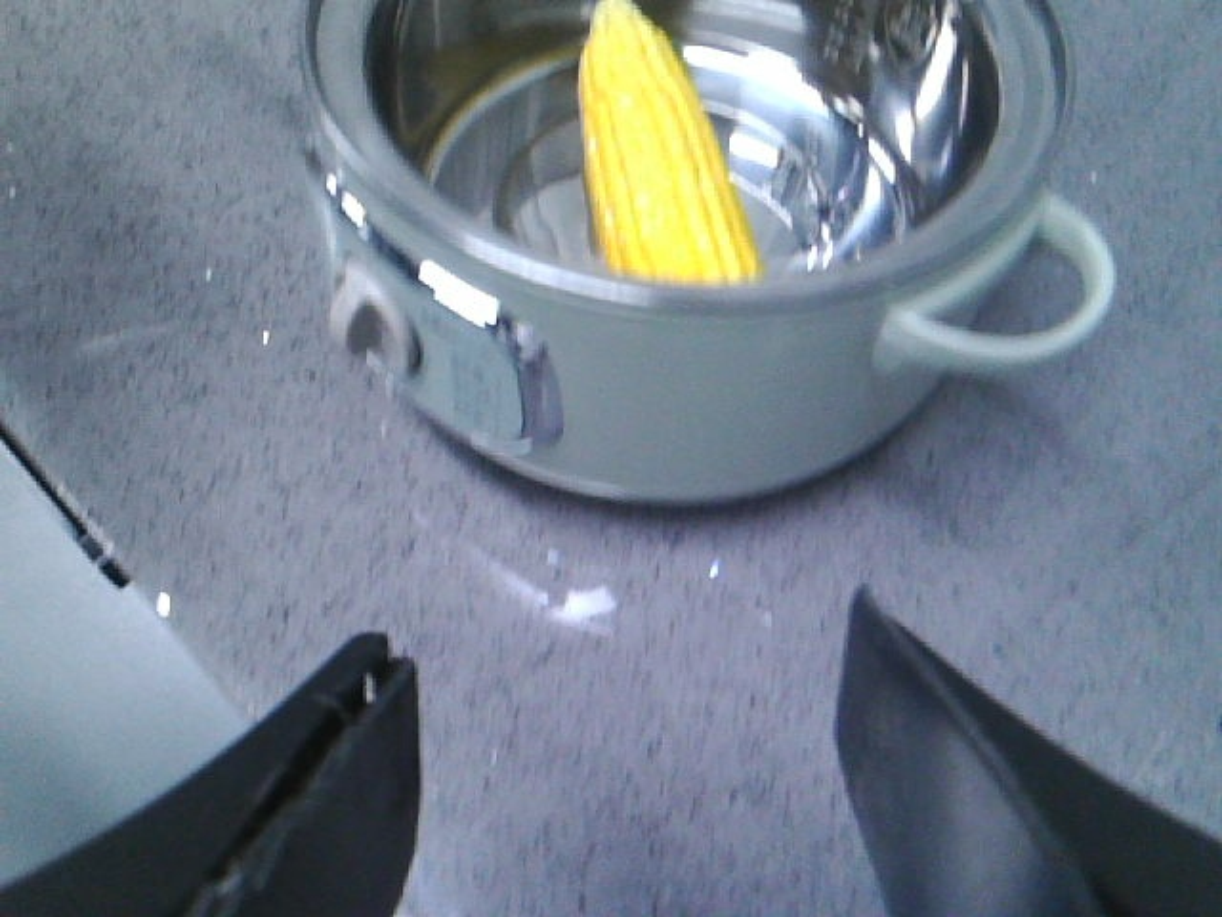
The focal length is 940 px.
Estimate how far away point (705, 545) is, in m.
0.349
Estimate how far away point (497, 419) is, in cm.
28.9
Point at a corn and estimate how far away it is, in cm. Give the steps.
Position in the image: (669, 211)
Endpoints: (585, 172), (711, 126)
Size in pixels = √((711 − 585)² + (172 − 126)²) = 134 px
True size ≈ 4.7 cm
Depth = focal length × true size ÷ size in pixels = 940 × 4.7 ÷ 134 = 33.0 cm
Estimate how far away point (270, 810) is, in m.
0.076
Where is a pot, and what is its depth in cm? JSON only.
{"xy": [888, 125], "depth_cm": 36.6}
